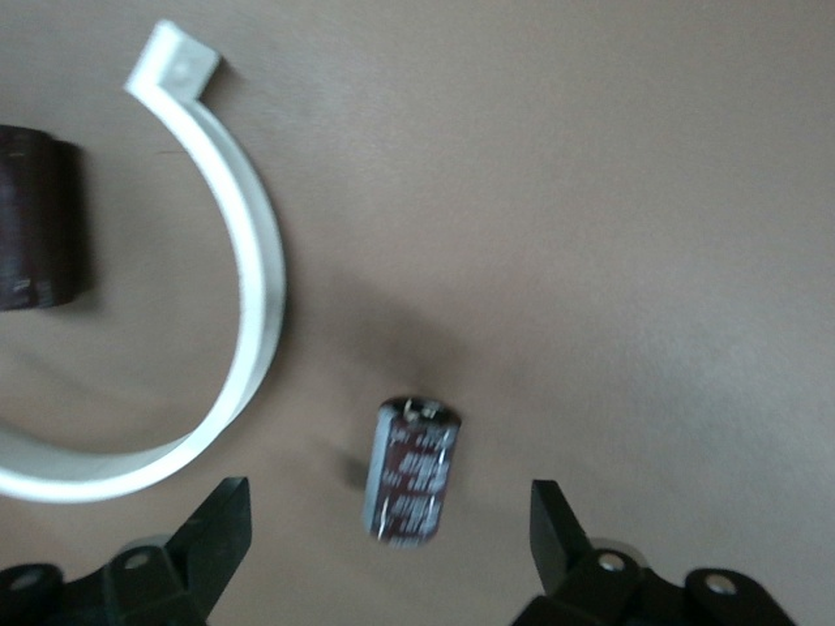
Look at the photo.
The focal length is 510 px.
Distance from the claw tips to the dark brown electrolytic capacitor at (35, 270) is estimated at 5.8 in.
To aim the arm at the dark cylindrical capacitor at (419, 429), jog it 0.4 in right and 0.9 in up.
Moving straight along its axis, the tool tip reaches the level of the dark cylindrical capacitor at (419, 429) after 0.5 in.
